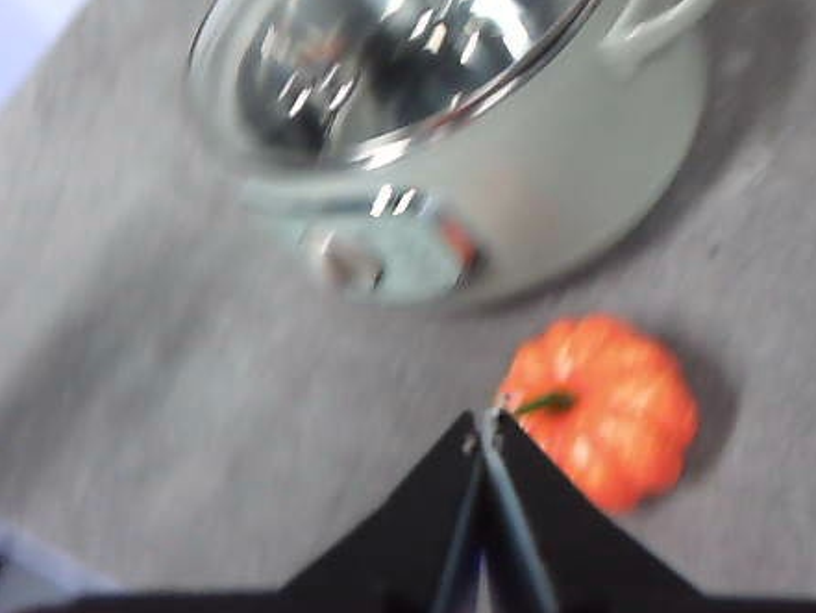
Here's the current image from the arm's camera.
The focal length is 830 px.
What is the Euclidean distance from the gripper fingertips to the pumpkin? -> 8.0in
